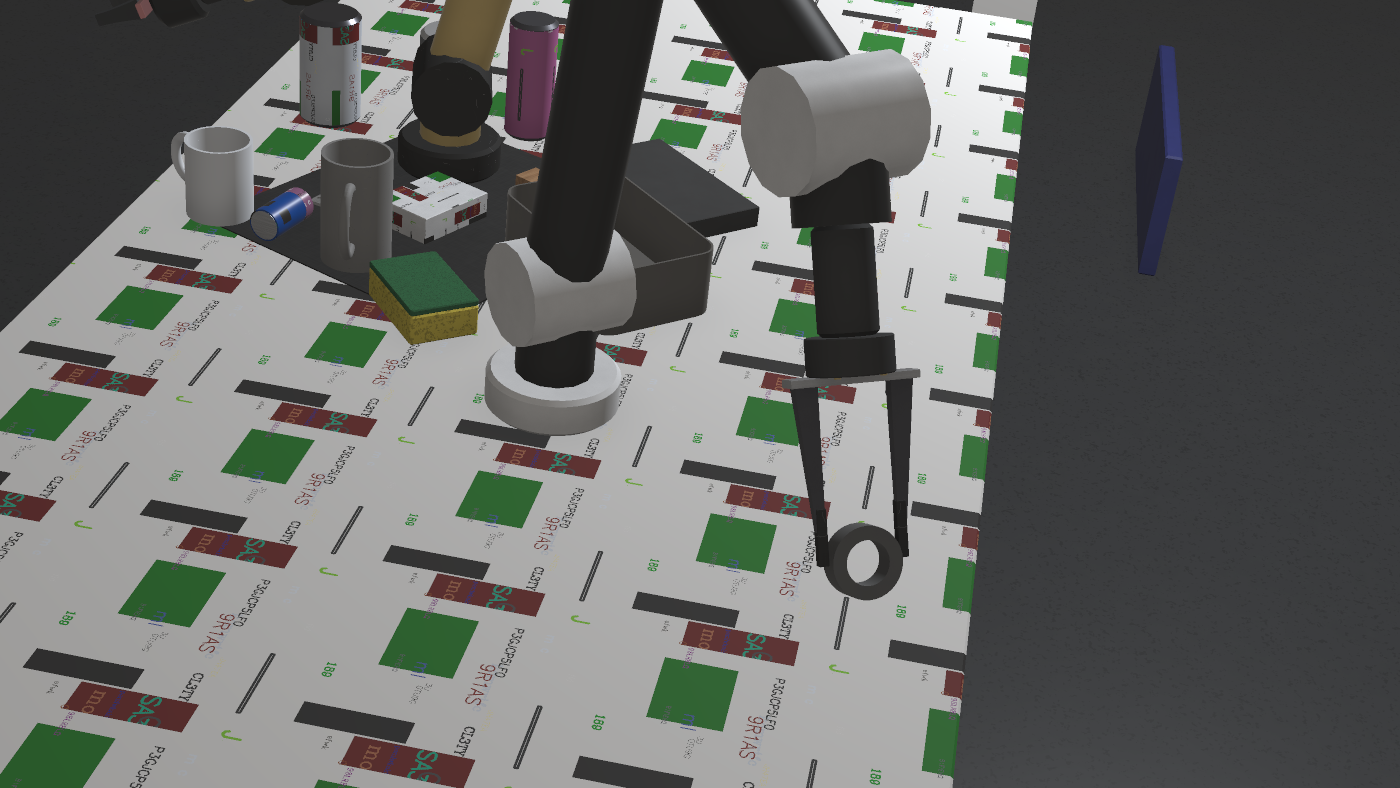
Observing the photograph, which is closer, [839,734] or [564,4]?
[839,734]

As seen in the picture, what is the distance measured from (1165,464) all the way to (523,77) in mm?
1577

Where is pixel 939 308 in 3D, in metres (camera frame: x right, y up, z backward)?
(0.235, 0.084, -1.974)

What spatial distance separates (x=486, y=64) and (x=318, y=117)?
23.1cm

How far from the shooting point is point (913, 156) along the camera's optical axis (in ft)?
4.497

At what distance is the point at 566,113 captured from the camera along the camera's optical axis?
1.552 metres

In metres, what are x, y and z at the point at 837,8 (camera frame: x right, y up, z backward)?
(0.184, 0.515, -2.688)

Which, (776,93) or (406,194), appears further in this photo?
(406,194)

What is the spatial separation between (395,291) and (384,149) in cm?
16.8

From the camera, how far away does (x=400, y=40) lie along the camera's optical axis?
7.986 ft

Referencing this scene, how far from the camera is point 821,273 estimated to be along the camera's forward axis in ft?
4.485

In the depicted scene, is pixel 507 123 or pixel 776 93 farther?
pixel 507 123

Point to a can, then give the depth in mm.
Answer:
(330,64), 2153 mm

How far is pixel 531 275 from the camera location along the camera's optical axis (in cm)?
162.9

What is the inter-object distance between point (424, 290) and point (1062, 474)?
5.565ft

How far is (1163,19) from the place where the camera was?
17.279 feet

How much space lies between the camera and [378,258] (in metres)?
1.916

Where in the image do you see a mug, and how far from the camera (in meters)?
(356, 203), 1.875 meters

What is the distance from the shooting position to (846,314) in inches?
53.60
